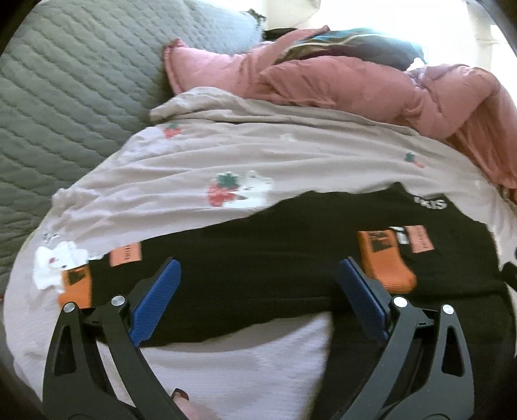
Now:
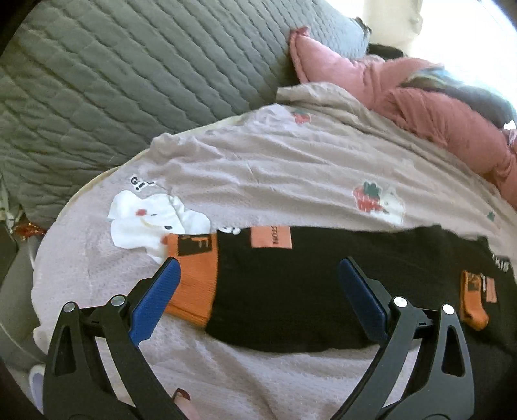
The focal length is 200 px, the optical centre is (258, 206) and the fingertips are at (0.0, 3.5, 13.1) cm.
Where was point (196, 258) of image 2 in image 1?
[79, 284]
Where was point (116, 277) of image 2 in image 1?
[42, 310]
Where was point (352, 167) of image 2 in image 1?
[212, 165]
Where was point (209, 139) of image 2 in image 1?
[89, 183]
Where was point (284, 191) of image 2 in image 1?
[138, 212]
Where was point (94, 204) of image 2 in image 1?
[25, 263]
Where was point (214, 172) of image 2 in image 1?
[92, 211]
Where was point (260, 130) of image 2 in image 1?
[127, 160]
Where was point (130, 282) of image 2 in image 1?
[49, 312]
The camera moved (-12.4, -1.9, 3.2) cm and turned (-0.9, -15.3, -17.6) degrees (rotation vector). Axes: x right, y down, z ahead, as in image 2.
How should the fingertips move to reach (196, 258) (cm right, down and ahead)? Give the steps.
Same point in image 1: (79, 284)
Lens distortion: too large to triangulate
Depth ≈ 16.5 cm
Right of the camera ≈ -5.4 cm
Down from the camera ≈ 4.6 cm
Offset = (right, down, depth) - fingertips = (-5.4, 4.6, 16.5) - (0.0, 3.5, 13.1) = (-5.4, 1.1, 3.4) cm
Is that point where the fingertips would close? no
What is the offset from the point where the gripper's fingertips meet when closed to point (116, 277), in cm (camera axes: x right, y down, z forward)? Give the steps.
Same point in image 1: (42, 310)
Lens distortion: too large to triangulate
Depth ≈ 13.7 cm
Right of the camera ≈ -12.8 cm
Down from the camera ≈ 6.3 cm
Offset = (right, down, depth) - fingertips = (-12.8, 6.3, 13.7) - (0.0, 3.5, 13.1) = (-12.8, 2.8, 0.6) cm
Is that point where the fingertips would close? no
